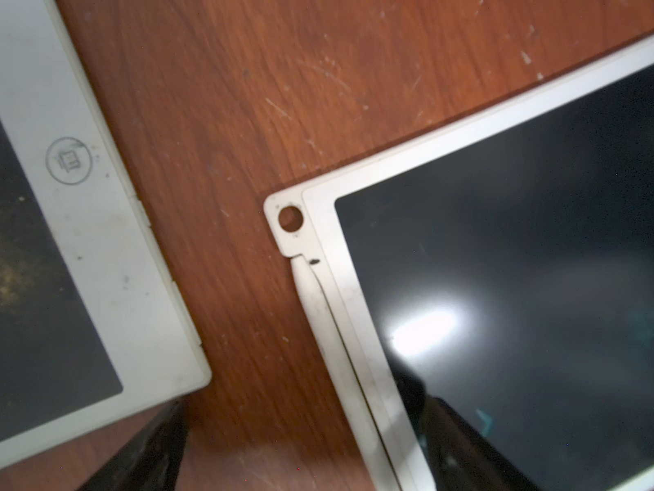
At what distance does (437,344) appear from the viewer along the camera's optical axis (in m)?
0.098

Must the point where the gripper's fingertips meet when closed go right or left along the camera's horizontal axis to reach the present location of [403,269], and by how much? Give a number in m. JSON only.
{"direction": "right", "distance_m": 0.032}

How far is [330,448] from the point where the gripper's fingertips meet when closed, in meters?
0.017

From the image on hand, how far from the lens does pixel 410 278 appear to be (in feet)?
0.315

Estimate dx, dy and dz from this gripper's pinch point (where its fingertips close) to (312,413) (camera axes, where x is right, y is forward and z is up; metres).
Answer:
(0.001, 0.001, -0.002)

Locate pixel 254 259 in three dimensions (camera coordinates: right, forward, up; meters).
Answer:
(-0.025, 0.090, -0.005)

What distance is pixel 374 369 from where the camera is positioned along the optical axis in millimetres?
95

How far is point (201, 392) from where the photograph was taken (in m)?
0.089

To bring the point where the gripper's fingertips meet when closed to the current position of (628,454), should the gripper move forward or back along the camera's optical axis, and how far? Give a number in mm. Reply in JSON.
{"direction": "forward", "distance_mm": 19}

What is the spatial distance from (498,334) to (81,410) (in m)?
0.144

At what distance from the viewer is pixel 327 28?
9.0 centimetres

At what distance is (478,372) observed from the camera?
101 mm

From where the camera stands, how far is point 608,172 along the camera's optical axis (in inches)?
4.11

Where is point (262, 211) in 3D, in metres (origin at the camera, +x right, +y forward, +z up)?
(-0.022, 0.090, 0.010)

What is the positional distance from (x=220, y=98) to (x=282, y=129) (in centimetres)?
2.2

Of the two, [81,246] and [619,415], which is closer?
[81,246]

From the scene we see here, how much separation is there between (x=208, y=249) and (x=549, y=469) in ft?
0.481

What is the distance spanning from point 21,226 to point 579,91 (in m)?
0.187

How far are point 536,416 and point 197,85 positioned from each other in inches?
6.31

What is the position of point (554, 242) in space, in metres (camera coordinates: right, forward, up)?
(0.079, 0.103, 0.001)

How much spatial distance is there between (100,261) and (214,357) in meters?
0.047

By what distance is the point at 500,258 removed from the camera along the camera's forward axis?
3.95 inches

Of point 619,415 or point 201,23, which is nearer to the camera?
point 201,23

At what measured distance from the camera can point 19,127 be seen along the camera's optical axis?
0.078m

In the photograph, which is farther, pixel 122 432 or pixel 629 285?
pixel 629 285
